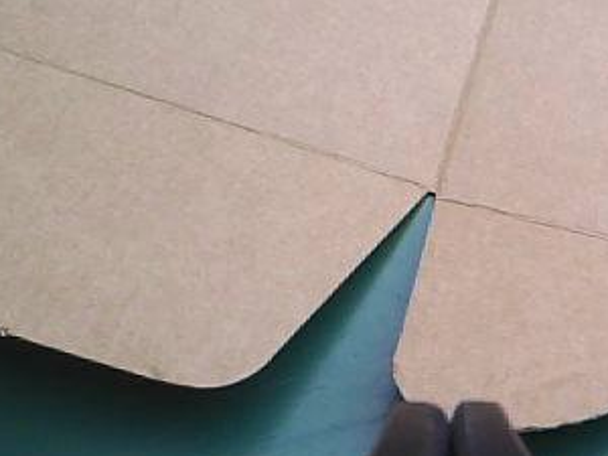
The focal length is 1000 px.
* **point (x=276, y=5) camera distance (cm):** 36
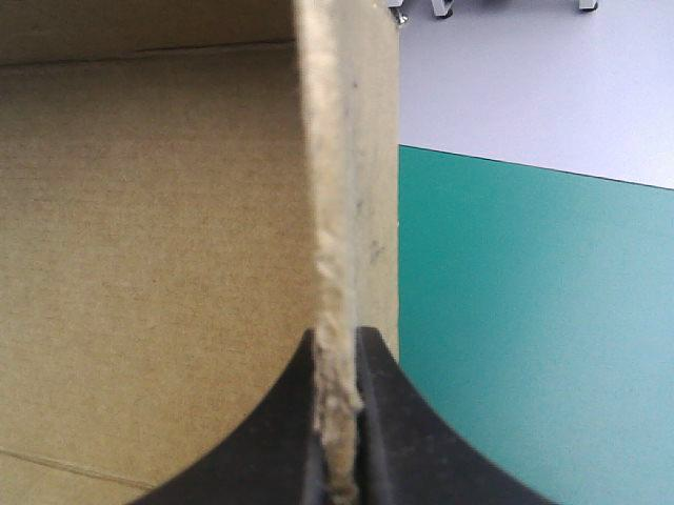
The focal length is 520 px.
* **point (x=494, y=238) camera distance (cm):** 55
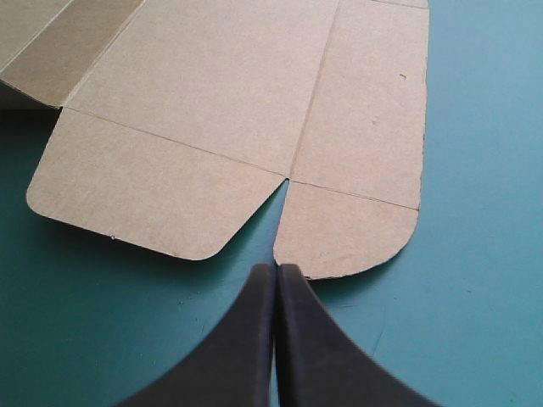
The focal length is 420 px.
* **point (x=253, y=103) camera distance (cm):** 36
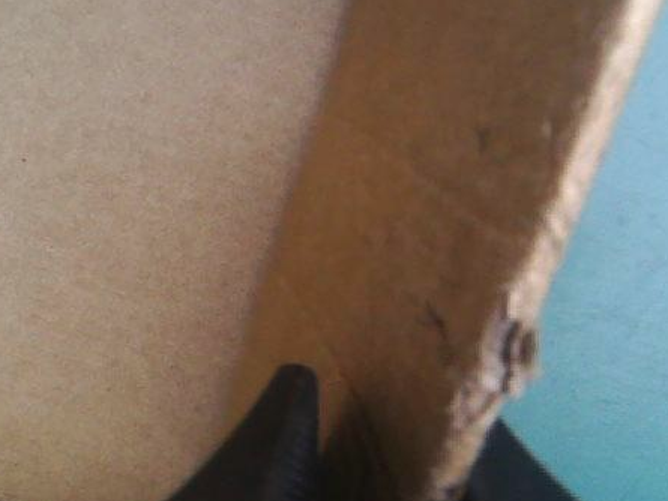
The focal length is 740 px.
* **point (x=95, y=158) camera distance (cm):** 17
